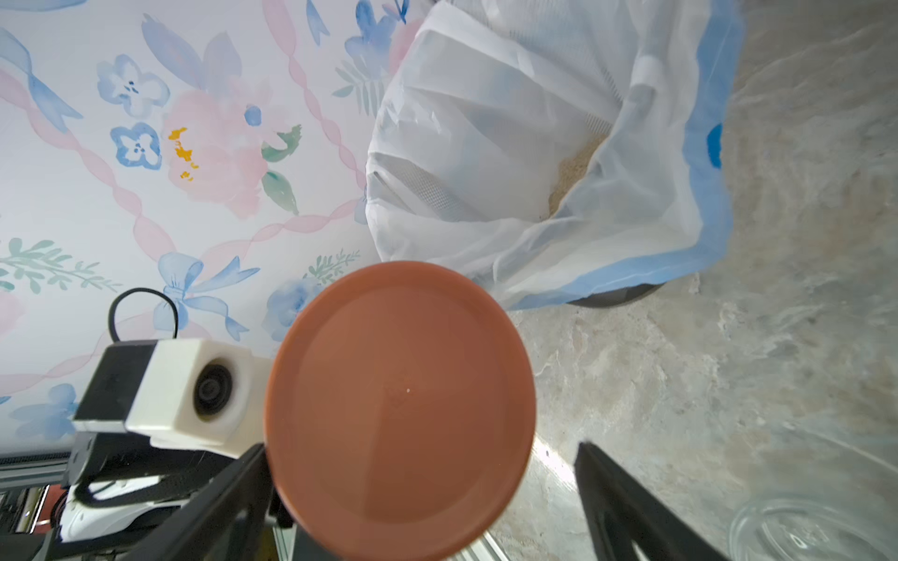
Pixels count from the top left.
1. How far laterally do the gripper fingers have to travel to be aligned with the rust-red lid? Give it in inches.
0.4 in to the left
2. Depth reading at the rust-red lid? Give it in inches.
3.5 in
3. In the wrist camera, up or down from the end effector centerline, how far is the rust-red lid? Give it in inches.
0.8 in up
